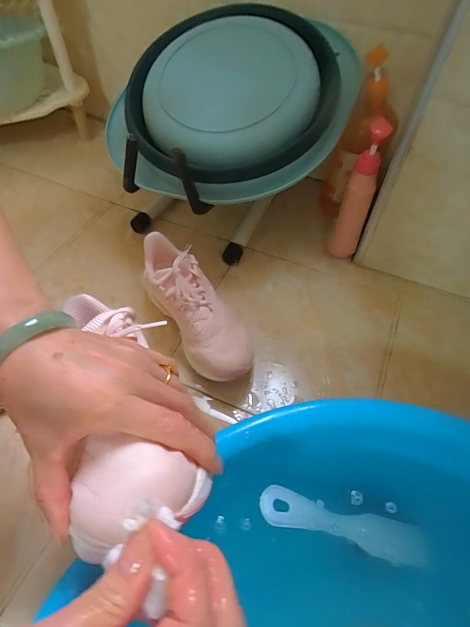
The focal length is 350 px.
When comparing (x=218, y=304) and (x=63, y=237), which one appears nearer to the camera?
(x=218, y=304)

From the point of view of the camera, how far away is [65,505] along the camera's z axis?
0.683 feet

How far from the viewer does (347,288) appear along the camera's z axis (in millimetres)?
623

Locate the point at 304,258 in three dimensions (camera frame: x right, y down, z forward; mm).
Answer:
(131, -103, 662)

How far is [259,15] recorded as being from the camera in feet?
1.91

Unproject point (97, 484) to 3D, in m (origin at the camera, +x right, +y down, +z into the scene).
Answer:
(-0.076, 0.095, 0.196)

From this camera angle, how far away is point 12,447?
43.6cm

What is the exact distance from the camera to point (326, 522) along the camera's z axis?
30.2 cm

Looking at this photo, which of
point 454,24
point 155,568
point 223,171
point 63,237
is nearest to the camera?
point 155,568

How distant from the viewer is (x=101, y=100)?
0.88 m

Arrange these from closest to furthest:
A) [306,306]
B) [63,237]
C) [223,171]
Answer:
[223,171] → [306,306] → [63,237]

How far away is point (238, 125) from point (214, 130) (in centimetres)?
3.7

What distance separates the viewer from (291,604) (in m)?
0.31

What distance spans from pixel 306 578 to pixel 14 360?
11.97 inches

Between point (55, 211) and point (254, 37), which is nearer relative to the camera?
point (254, 37)

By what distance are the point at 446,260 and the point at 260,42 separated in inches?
17.79

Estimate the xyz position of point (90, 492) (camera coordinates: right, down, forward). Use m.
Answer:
(-0.079, 0.098, 0.194)

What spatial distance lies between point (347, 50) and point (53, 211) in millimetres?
611

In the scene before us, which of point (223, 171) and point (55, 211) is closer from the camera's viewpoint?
point (223, 171)

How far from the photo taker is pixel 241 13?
586mm

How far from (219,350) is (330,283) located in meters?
0.27

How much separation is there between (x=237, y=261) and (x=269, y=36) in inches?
13.87

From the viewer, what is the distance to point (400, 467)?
1.069ft
